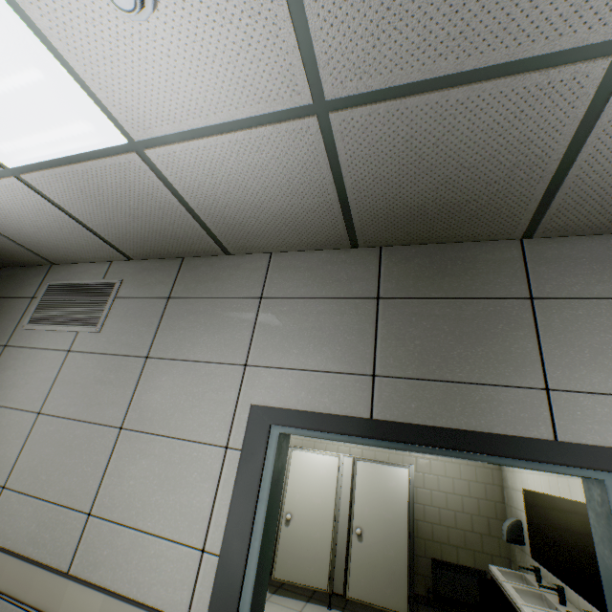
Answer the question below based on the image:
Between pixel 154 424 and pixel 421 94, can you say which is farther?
pixel 154 424

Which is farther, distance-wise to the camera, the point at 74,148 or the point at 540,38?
the point at 74,148

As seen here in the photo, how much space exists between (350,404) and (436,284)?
0.88 metres

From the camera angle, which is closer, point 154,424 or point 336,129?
point 336,129

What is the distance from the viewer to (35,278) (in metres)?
3.09

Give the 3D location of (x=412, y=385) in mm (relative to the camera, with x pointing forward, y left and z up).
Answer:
(1641, -572, -428)

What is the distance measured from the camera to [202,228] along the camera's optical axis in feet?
7.07

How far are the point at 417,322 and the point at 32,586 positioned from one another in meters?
2.62

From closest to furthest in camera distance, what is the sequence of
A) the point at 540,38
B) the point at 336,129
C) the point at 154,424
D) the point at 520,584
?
the point at 540,38
the point at 336,129
the point at 154,424
the point at 520,584

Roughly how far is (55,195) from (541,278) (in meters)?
3.06

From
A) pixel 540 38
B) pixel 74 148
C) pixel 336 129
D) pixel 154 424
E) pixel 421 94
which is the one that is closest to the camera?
pixel 540 38

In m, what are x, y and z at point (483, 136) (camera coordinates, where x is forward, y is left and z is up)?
(1.28, -0.74, 0.71)

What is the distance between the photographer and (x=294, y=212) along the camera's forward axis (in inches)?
73.8

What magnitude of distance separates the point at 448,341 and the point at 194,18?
5.86ft

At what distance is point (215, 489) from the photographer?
66.9 inches

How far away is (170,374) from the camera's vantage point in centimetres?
212

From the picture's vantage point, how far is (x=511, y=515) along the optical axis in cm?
482

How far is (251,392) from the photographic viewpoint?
1887 millimetres

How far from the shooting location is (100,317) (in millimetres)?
2537

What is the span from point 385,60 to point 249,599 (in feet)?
7.69

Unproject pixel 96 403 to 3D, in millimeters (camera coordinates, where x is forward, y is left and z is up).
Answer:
(2191, 1503, -695)

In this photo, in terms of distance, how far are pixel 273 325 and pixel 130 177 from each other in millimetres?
1232

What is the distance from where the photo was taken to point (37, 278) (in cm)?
308
